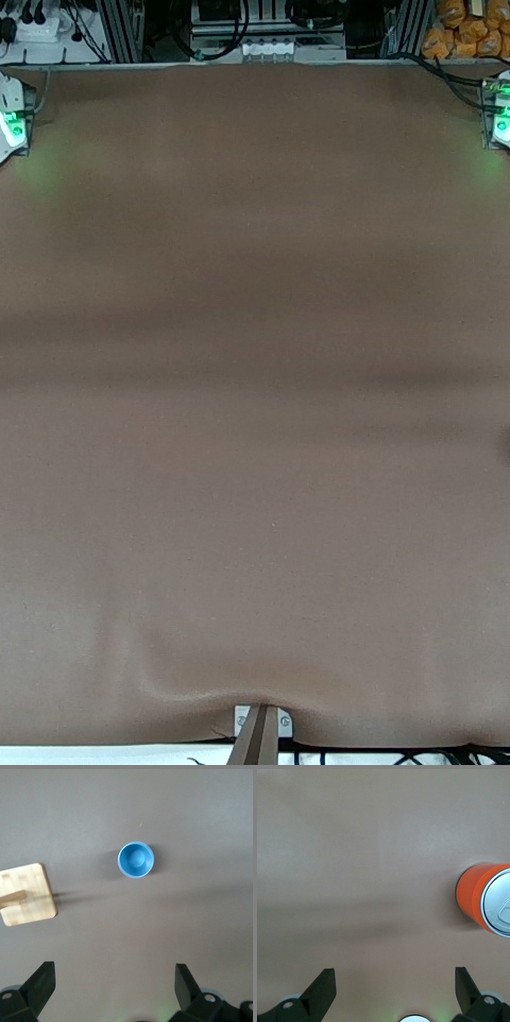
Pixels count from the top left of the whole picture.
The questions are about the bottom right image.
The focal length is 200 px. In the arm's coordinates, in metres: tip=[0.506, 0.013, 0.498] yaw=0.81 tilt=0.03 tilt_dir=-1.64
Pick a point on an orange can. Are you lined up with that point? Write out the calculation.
Orange can: at (504, 905)
Going straight down, the gripper lands at: (408, 893)
Gap right in the picture ≈ 0.224 m
Gap up in the picture ≈ -0.005 m
Picture right, in the arm's axes = (cos(yaw), sin(yaw)) = (cos(0.81), sin(0.81)) = (0.689, 0.724)
Picture up, in the arm's axes = (-sin(yaw), cos(yaw)) = (-0.724, 0.689)
Move = gap right × picture right + gap up × picture up = 0.224 × (0.689, 0.724) + (-0.005) × (-0.724, 0.689) = (0.158, 0.159) m
Target = tip + move = (0.506, 0.013) + (0.158, 0.159) = (0.664, 0.172) m
Length of the move = √(0.158² + 0.159²) = 0.224 m
Lined up (within 0.02 m)? 0.224 ≥ 0.02, so no
